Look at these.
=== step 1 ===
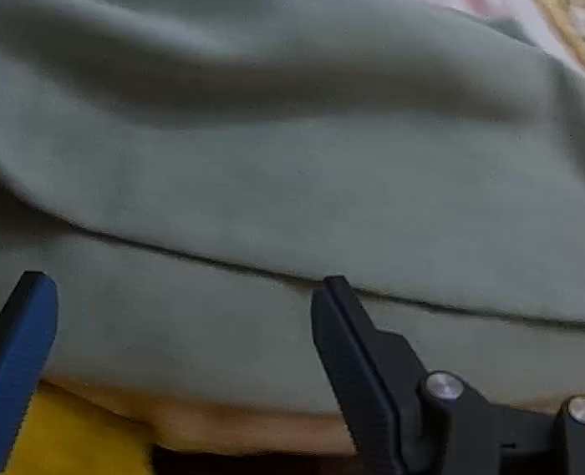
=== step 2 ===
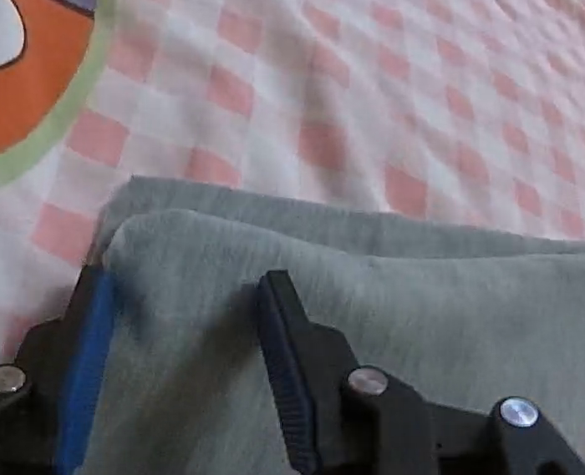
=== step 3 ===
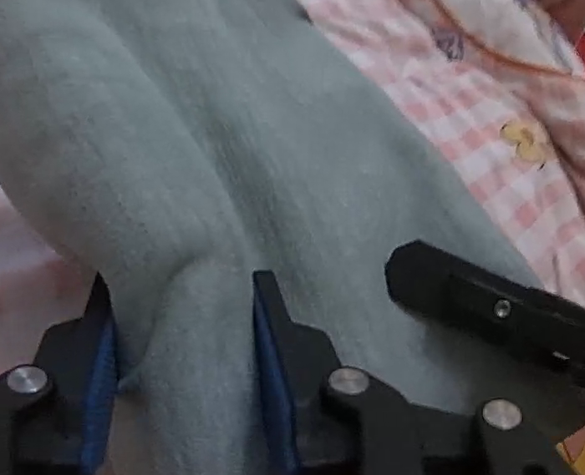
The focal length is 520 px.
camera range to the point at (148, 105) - 12.0 centimetres
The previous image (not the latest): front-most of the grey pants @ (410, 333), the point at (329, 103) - the grey pants @ (410, 333)
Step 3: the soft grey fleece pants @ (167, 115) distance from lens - 12.4 centimetres
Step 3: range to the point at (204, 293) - 10.6 centimetres
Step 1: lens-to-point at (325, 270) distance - 18.6 centimetres
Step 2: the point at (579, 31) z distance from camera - 35.8 centimetres
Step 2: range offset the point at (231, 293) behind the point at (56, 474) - 6.7 centimetres
